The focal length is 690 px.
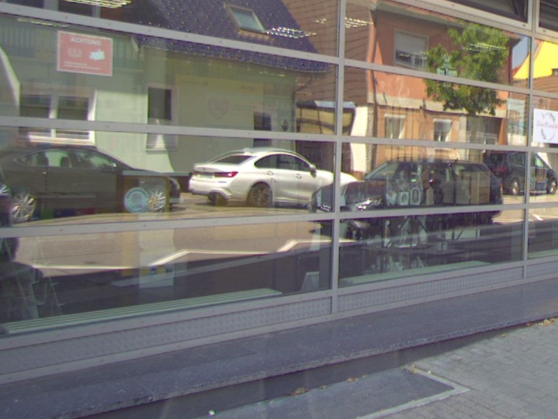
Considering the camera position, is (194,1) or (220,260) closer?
(194,1)

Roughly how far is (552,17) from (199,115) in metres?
5.86

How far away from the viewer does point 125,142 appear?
9.37m

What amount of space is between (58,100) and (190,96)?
284cm

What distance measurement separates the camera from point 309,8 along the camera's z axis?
7753 mm

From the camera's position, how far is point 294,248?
18.8 ft

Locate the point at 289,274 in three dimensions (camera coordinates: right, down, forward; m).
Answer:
(0.14, 0.70, 7.93)

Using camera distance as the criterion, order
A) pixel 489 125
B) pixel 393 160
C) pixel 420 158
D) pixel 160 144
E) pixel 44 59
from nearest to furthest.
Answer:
1. pixel 393 160
2. pixel 420 158
3. pixel 489 125
4. pixel 44 59
5. pixel 160 144

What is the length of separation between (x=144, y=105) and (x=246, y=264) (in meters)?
2.51

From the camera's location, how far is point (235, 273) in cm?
867

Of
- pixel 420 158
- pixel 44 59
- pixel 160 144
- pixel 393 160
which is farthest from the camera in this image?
pixel 160 144

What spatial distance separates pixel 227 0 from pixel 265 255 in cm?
326

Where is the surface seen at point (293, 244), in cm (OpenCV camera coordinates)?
(13, 28, 582)

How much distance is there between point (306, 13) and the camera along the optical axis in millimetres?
8090

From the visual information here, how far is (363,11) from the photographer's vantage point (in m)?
7.75

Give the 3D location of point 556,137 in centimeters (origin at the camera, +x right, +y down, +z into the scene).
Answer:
(291, -73, 690)

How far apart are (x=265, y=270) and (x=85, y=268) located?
1931mm

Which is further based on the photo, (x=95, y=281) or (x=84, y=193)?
(x=84, y=193)

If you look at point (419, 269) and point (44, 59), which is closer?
point (419, 269)

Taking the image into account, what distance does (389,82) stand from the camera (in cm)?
616

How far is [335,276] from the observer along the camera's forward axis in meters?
7.66

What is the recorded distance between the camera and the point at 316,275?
7.85 metres

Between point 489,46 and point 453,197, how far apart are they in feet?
13.4
